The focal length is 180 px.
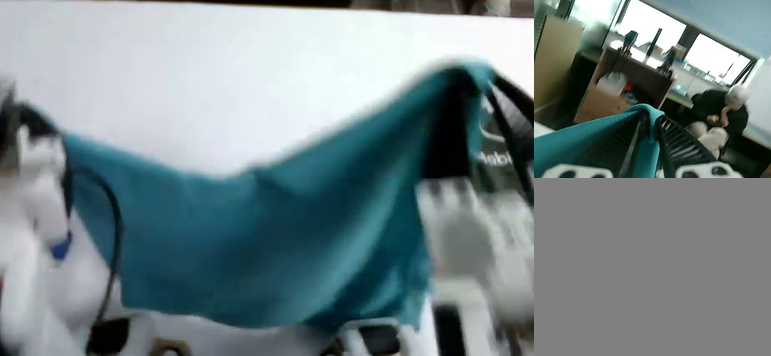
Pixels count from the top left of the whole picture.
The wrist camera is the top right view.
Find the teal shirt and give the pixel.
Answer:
(571,143)

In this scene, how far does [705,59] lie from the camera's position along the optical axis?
2451 mm

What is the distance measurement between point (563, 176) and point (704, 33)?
7.987 ft

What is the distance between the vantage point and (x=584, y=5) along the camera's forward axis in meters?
1.693

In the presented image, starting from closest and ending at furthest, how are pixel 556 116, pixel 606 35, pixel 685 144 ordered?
pixel 685 144 < pixel 556 116 < pixel 606 35

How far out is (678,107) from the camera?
2.165 metres

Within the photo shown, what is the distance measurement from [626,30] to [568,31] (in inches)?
39.71

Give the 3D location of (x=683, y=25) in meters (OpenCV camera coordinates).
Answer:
(0.392, -0.809, 2.353)

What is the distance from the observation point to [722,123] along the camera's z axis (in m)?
1.843

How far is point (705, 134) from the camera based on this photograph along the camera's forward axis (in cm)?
172.2

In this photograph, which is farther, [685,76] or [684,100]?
[685,76]

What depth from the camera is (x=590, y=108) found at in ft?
5.679

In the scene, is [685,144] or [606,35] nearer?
[685,144]

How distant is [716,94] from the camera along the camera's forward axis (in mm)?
1941

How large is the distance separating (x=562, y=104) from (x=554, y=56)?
1.989ft

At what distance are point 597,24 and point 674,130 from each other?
212.8 centimetres

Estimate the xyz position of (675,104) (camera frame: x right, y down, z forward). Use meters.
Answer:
(0.269, 0.184, 2.170)

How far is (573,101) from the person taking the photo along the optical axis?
212.8 centimetres
